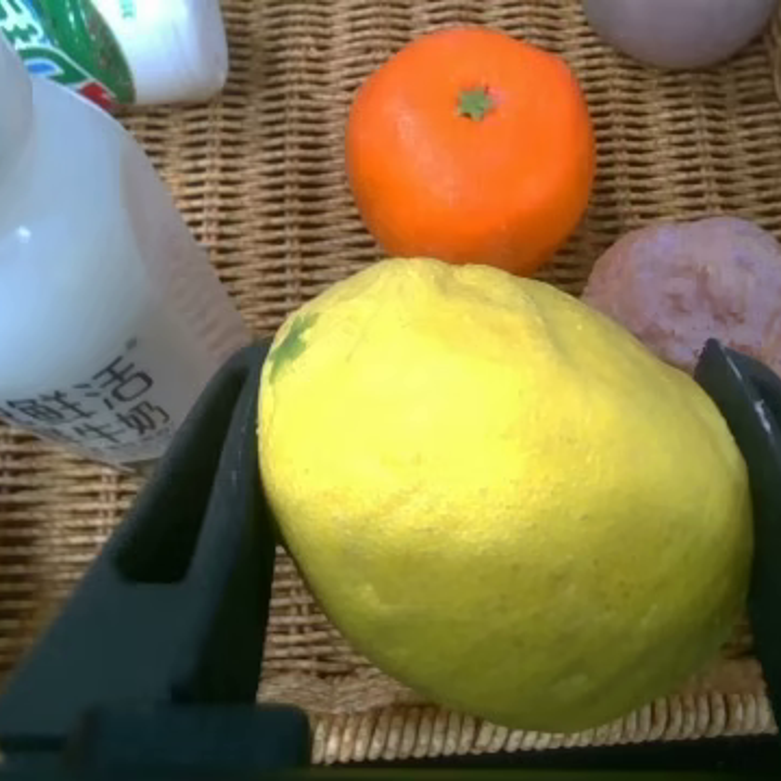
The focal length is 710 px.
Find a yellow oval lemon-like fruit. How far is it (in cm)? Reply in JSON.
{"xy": [504, 476], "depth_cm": 7.9}
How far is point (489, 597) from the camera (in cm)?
8.1
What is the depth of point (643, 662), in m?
0.088
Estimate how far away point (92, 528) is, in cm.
21.4
